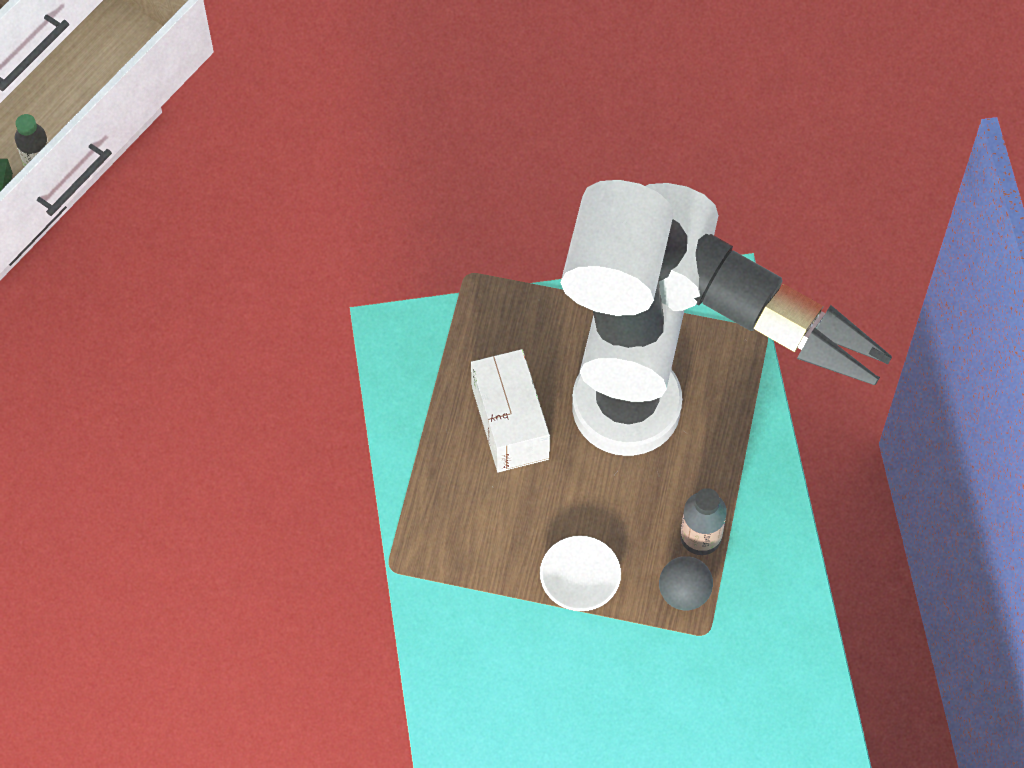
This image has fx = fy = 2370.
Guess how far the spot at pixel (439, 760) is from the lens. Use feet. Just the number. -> 9.4
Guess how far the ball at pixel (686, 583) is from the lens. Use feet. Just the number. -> 9.5
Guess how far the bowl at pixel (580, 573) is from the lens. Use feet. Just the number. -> 9.7
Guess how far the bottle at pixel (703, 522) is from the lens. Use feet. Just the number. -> 9.5
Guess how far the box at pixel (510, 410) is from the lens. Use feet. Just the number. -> 9.8
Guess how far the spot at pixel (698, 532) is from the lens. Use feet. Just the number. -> 9.6
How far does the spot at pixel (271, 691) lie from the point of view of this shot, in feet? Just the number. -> 12.0
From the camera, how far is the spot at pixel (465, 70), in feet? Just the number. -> 13.7
